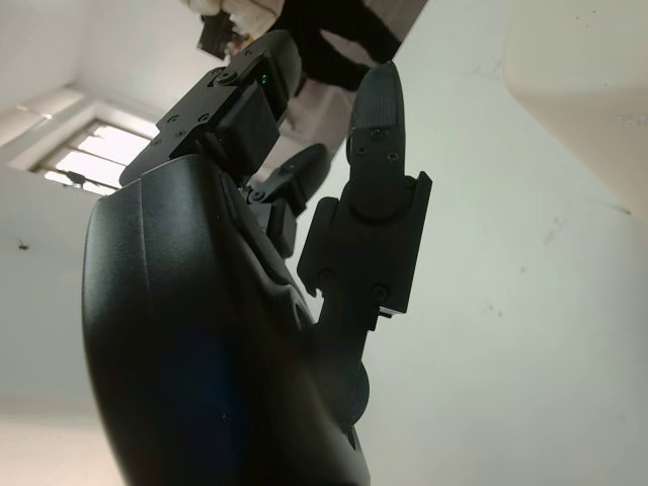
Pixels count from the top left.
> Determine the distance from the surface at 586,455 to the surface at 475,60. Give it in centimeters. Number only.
31.2
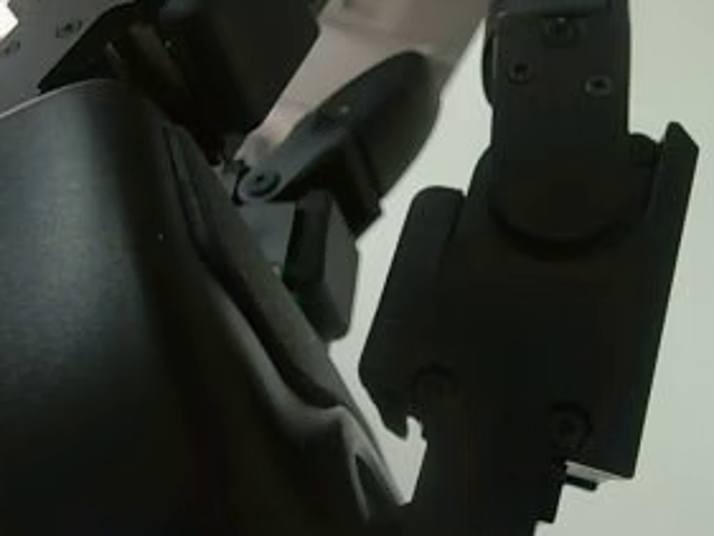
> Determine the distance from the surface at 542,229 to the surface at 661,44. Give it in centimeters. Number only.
28.3
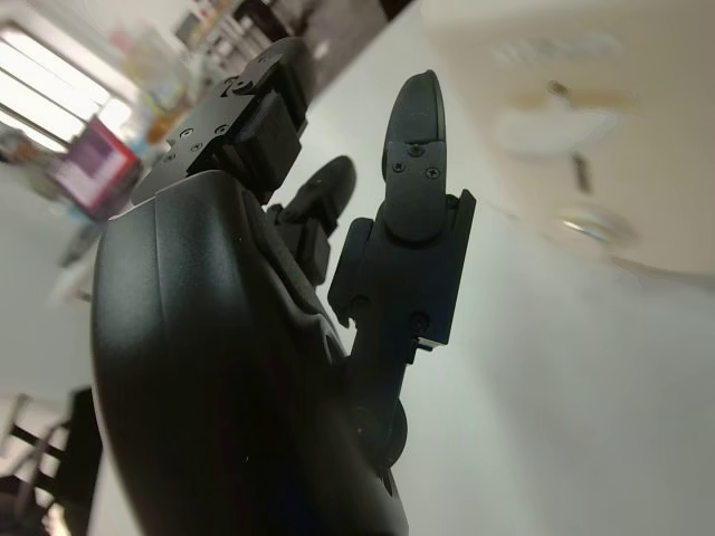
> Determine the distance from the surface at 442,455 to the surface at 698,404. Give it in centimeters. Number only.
12.9
